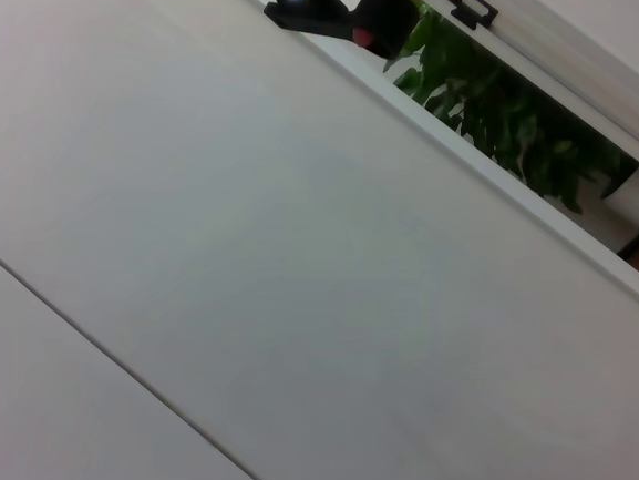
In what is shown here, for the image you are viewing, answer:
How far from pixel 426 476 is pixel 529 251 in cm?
42.0

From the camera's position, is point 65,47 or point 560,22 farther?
point 560,22

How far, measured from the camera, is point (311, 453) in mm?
535

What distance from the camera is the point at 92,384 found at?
0.494 m

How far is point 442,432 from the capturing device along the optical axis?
1.998 feet

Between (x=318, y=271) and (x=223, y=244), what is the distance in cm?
10.1

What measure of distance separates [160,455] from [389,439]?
0.653 feet

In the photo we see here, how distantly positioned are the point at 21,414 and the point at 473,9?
1.883 m

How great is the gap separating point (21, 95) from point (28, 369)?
29.7cm

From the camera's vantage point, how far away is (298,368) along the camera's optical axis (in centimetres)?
58.6

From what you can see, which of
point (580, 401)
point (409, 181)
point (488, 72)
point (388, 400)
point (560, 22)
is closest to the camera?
point (388, 400)

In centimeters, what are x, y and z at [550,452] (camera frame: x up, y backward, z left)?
(-20.7, -65.4, -22.6)

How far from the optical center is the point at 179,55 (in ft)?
2.702

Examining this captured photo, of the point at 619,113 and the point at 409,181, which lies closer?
the point at 409,181

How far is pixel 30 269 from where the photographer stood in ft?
1.748

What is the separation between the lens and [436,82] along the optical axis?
11.735ft

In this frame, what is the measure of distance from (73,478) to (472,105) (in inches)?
131.38

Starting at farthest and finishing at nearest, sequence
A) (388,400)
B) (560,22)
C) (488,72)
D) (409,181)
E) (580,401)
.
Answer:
(488,72)
(560,22)
(409,181)
(580,401)
(388,400)

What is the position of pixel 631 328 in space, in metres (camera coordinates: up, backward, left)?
(-0.116, -0.878, -0.410)

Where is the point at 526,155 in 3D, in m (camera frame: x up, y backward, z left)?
(0.438, -3.475, -1.077)

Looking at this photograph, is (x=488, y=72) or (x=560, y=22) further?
(x=488, y=72)

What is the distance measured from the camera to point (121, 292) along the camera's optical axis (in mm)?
557

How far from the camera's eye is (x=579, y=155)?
3.422m
